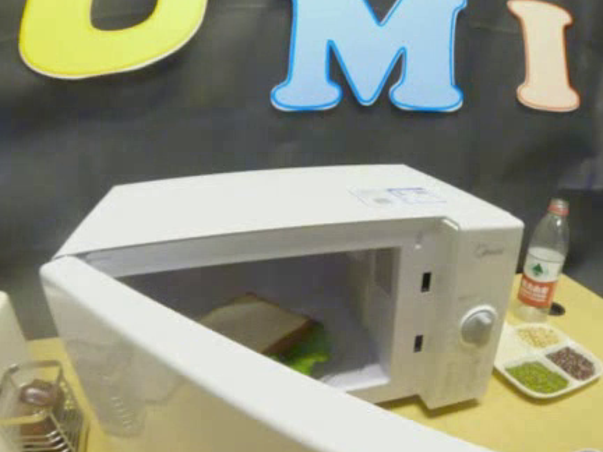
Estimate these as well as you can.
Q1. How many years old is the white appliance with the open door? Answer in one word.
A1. Unknown

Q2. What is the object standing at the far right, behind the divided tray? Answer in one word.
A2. Bottle

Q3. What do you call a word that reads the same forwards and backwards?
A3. A word that reads the same in both directions is called a palindrome.

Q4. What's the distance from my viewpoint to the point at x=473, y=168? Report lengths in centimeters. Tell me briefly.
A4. The estimated depth of the point at x=473, y=168 from the camera is 84.0 cm.

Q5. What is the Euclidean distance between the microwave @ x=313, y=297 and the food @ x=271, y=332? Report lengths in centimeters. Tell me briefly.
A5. The real-world distance between the microwave @ x=313, y=297 and the food @ x=271, y=332 is approximately 8.8 cm.

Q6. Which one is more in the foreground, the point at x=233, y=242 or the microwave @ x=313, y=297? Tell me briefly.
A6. Depth-wise, of the point at x=233, y=242 and the microwave @ x=313, y=297, the nearer is the point at x=233, y=242.

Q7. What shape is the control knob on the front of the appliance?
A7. The control knob is round.

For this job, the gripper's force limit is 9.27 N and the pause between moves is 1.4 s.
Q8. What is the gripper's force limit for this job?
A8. The gripper's force limit is 9.27 N.

